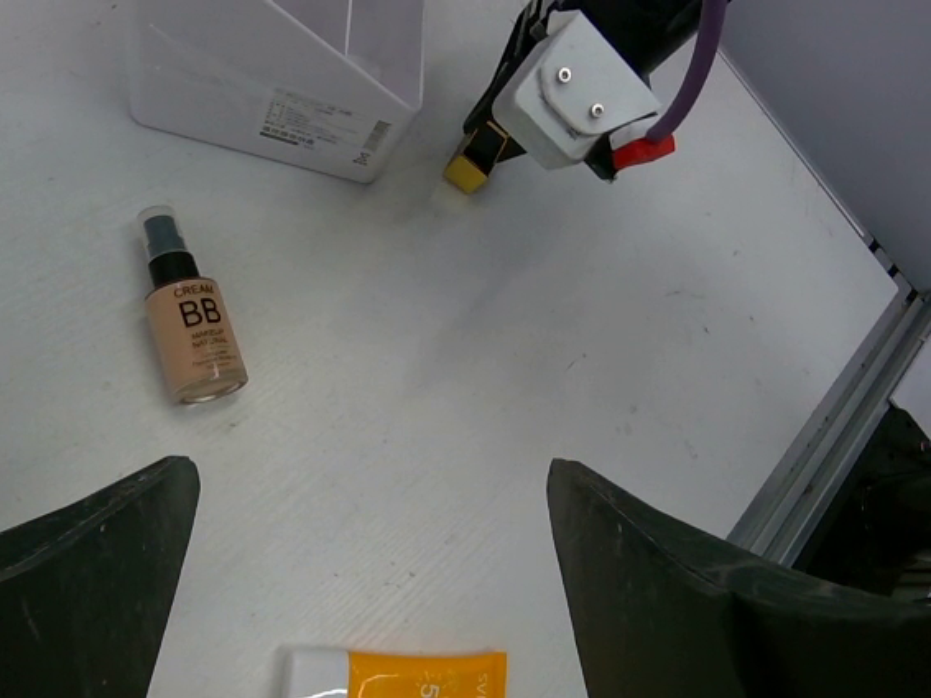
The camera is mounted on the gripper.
- After rotating the frame by 180°, which direction from the smooth orange tube, right or left, would you look to find the beige bottle at column 198, row 349?
1. left 2. right
- 2
- Which side border of the image, right or left, has less space between it and the white cap at column 318, row 670?
1. left 2. right
- 1
- Which horizontal direction in the camera image points from the beige bottle at column 198, row 349 toward the smooth orange tube: left or right?
1. right 2. left
- 1
- Because of the white cap at column 318, row 670, which side of the frame is the safe lane, left or right?
1. right 2. left
- 1
- Scanning the photo from top to bottom, do you reach the white cap at column 318, row 670 before the beige bottle at column 198, row 349?
1. yes 2. no
- 2
